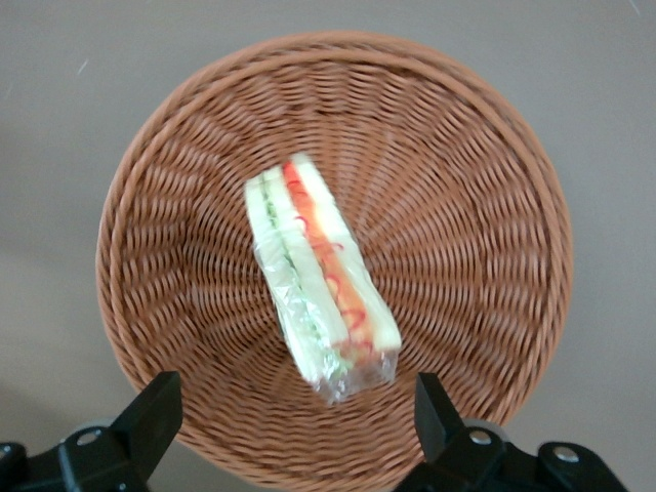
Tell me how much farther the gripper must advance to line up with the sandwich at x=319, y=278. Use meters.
0.036
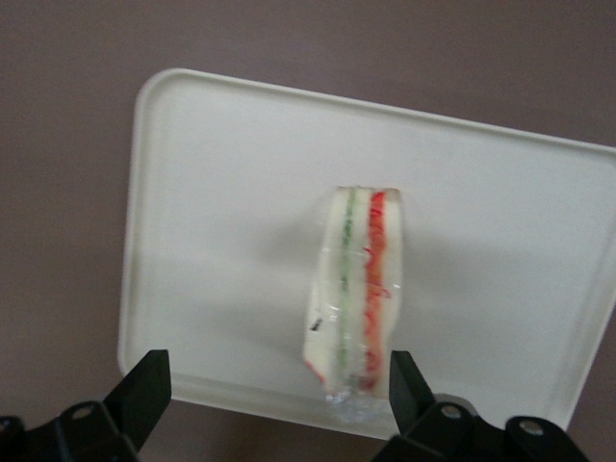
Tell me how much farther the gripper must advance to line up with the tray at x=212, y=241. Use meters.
0.141
